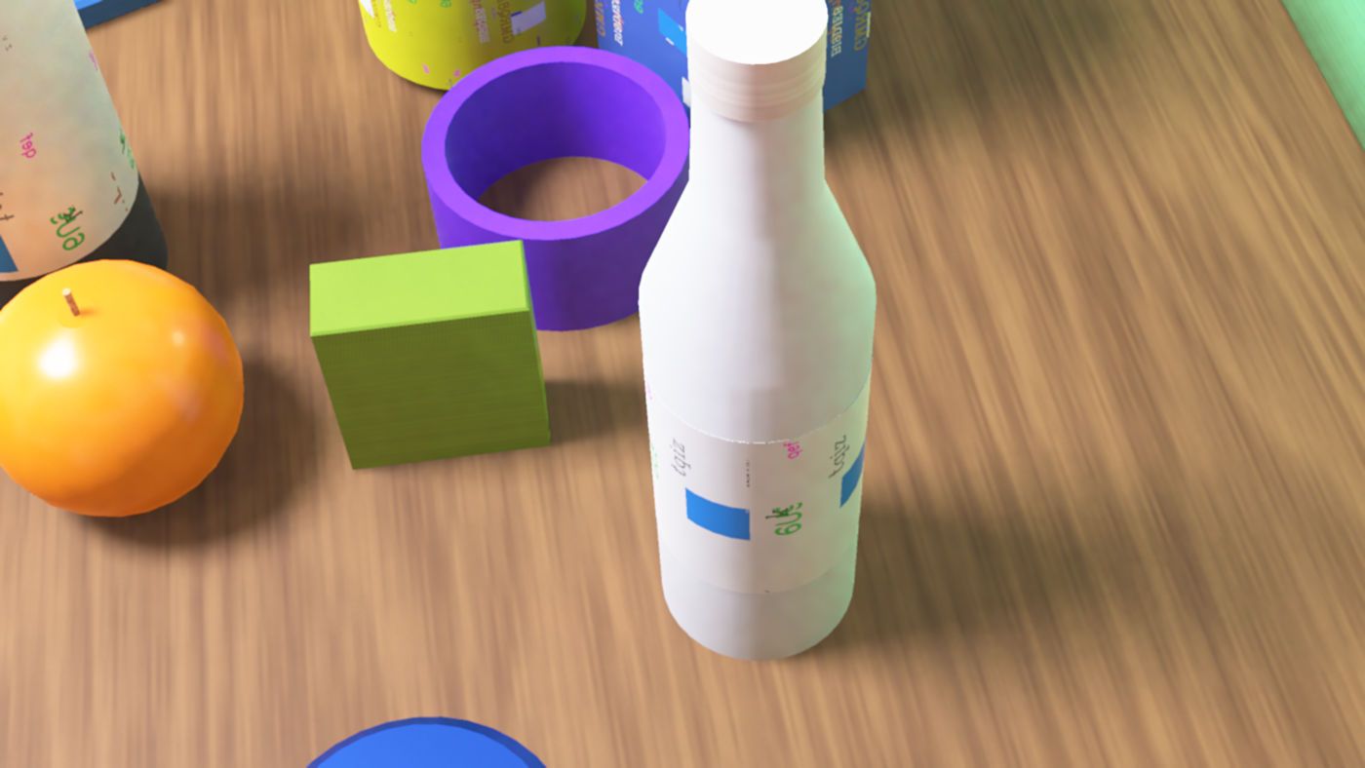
[INFO] estimated depth of the box near x=430, y=354: 563 mm
[INFO] larger camera distance the point at x=1288, y=249 or the bottle near x=758, y=346: the point at x=1288, y=249
[INFO] estimated depth of the point at x=356, y=356: 559 mm
[INFO] the point at x=273, y=244 camera distance: 668 mm
[INFO] closest between the point at x=370, y=215 and the point at x=330, y=390: the point at x=330, y=390
[INFO] camera depth of the point at x=196, y=555: 589 mm
